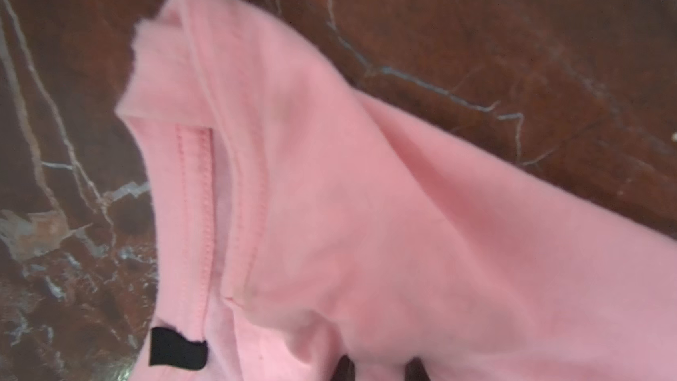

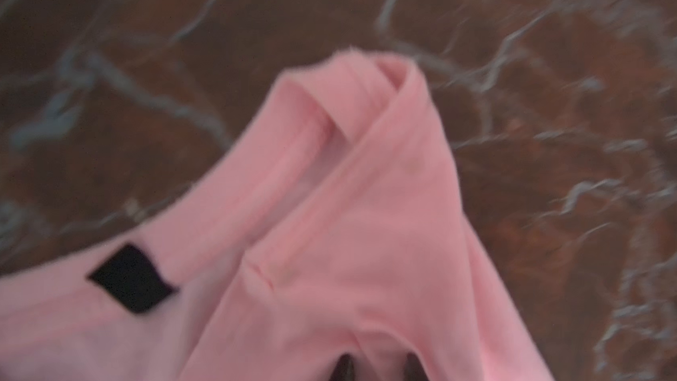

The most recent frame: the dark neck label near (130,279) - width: 2.2 centimeters
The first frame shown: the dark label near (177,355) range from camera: 10.8 centimeters
